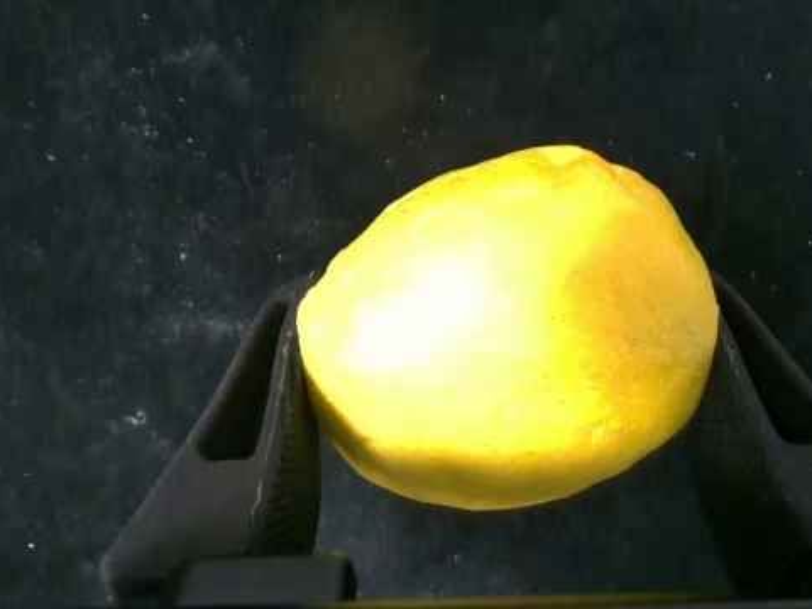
### what is distance of the yellow lemon to the camera
(Unit: centimeters) Just the number.
7.8

### How wide should I open the fingers to get around the yellow lemon, in centimeters? Just the number.
6.9

